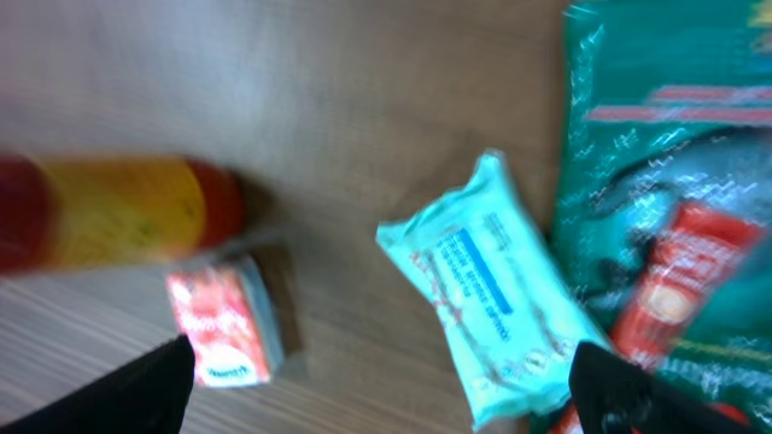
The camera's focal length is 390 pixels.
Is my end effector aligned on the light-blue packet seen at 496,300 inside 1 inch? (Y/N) N.
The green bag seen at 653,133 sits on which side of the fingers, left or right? Confirmed: right.
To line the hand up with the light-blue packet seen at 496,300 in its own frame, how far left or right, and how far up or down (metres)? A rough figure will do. It's 0.06 metres right and 0.05 metres down in the gripper's frame.
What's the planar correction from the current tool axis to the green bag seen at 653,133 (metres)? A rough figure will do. Aligning the claw with the green bag seen at 653,133 in the gripper's frame takes 0.13 metres right and 0.03 metres up.
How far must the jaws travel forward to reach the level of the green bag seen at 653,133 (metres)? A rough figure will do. It's 0.12 metres.
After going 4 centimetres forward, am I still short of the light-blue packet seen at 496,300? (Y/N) Y.
